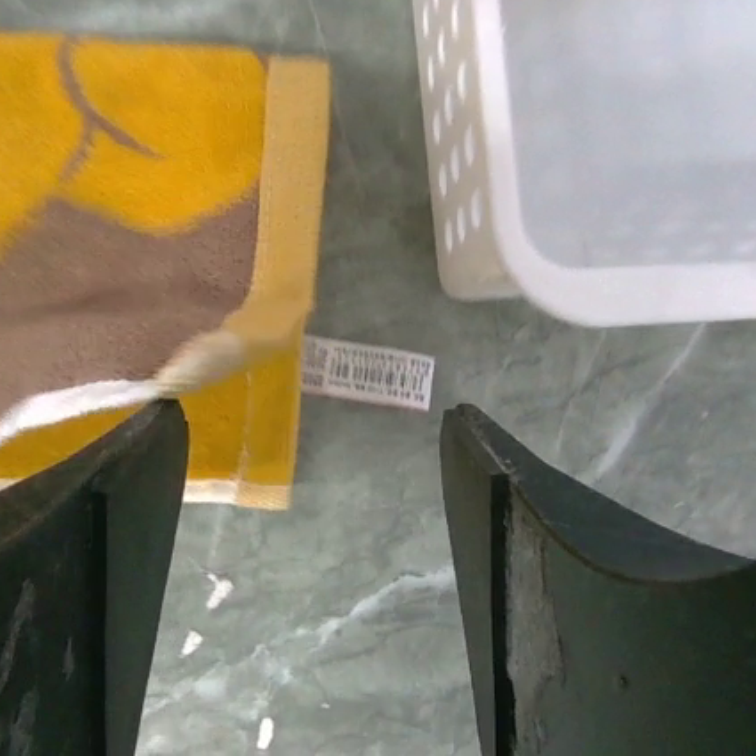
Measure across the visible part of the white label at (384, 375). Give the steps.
Physical size ≈ 3.7 cm
Edges: (302, 363), (431, 383)
Size in pixels = √((431 − 302)² + (383 − 363)²) = 131 px
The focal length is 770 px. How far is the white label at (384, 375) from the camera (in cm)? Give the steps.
Distance = focal length × physical size / size in pixels = 770 × 3.7 / 131 = 21.7 cm
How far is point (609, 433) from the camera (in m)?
0.227
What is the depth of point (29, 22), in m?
0.219
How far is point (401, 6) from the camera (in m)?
0.232
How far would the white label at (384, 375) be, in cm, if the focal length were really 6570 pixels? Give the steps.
Distance = focal length × physical size / size in pixels = 6570 × 3.7 / 131 = 185.6 cm
